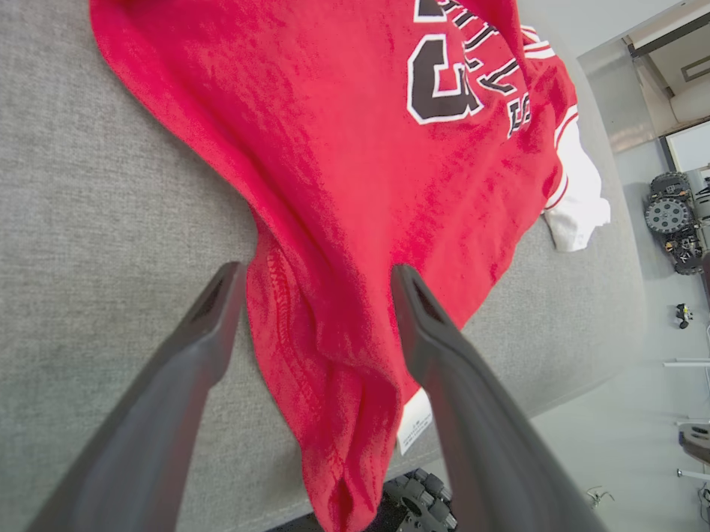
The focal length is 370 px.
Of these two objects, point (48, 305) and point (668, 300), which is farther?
point (668, 300)

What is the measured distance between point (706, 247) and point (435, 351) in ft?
10.269

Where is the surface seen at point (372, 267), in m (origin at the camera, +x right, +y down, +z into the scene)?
(0.007, 0.001, 0.147)

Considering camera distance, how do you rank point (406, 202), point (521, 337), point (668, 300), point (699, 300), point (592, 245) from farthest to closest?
point (699, 300), point (668, 300), point (592, 245), point (521, 337), point (406, 202)

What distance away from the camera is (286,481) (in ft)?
0.491

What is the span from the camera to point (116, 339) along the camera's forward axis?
10.9 cm

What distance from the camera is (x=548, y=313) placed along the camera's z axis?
31.9cm

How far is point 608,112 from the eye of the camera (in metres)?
2.540

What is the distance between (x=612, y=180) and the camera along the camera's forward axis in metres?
0.534

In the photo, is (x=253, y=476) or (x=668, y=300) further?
(x=668, y=300)

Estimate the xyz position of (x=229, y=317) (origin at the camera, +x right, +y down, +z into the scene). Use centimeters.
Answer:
(-3.0, 1.2, 8.4)

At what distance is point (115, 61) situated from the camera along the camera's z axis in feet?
0.358

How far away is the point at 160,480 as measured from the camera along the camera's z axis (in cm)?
5.5

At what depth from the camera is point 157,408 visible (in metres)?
0.061

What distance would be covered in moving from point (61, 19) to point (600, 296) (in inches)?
19.01

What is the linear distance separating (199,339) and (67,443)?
0.234 feet

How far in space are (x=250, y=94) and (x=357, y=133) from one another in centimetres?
4.7

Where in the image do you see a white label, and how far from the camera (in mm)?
[414, 420], 191 mm
